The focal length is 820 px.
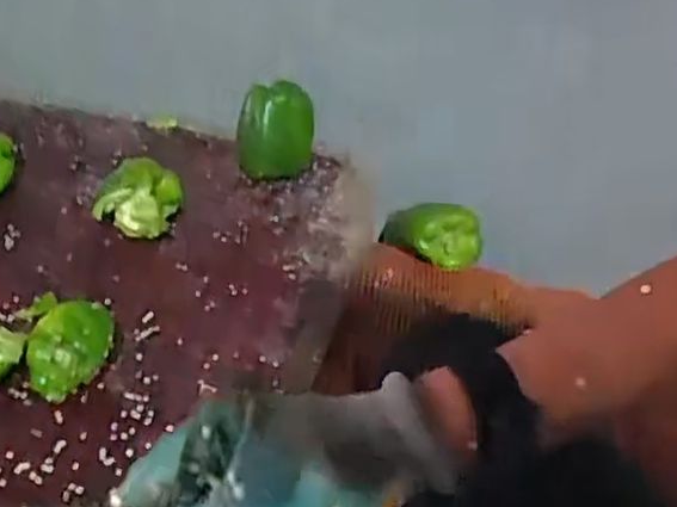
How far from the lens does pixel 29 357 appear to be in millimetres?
582

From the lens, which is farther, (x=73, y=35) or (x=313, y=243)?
(x=73, y=35)

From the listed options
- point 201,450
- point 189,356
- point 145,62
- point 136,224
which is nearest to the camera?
point 201,450

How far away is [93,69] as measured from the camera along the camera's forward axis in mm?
930

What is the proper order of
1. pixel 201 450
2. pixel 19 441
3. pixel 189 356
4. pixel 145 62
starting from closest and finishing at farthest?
pixel 201 450 < pixel 19 441 < pixel 189 356 < pixel 145 62

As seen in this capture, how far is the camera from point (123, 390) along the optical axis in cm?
58.3

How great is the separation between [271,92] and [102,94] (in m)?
0.27

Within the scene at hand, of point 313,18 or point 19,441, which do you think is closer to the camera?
point 19,441

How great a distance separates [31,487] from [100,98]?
0.57m

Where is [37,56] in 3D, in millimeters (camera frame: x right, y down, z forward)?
(-356, -233, 953)

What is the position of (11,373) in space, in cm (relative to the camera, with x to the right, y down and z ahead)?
(-23.3, 8.6, 57.1)

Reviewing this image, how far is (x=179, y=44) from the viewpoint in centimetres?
81.4

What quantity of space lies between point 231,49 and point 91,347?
0.35 metres

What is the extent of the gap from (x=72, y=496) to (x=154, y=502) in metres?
0.20

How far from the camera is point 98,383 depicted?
0.59 metres

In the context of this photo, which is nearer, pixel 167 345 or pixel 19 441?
pixel 19 441

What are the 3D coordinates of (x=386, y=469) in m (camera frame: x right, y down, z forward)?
(0.020, 0.091, 0.348)

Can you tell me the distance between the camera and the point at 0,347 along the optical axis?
0.56 metres

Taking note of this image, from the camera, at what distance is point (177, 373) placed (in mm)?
592

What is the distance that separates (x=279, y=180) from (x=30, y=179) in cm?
23.8

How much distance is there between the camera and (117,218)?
71.7 centimetres

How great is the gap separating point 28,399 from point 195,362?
12.1cm

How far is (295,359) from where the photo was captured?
0.71 metres
